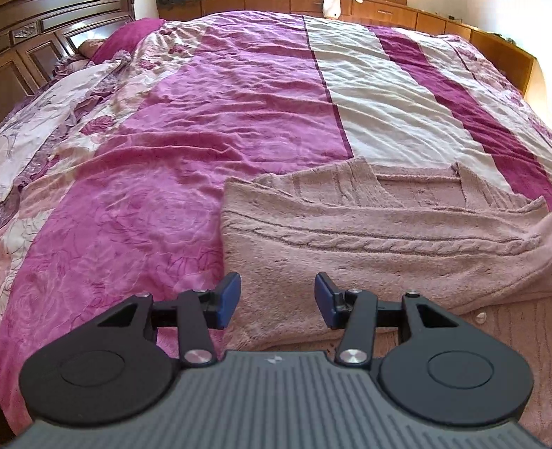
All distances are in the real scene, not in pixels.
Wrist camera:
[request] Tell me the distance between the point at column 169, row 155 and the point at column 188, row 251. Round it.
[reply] It comes to 19 centimeters.
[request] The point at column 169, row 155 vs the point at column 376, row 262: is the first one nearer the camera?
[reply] no
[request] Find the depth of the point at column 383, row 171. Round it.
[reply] That's 32 centimeters.
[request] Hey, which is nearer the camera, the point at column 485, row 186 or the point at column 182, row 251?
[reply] The point at column 182, row 251 is the nearer one.
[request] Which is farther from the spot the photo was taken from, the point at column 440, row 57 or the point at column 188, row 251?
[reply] The point at column 440, row 57 sits farther back.
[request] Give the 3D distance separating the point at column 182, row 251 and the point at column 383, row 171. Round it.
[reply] roughly 26 centimeters
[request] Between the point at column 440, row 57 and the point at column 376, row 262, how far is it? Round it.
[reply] I get 107 centimeters.
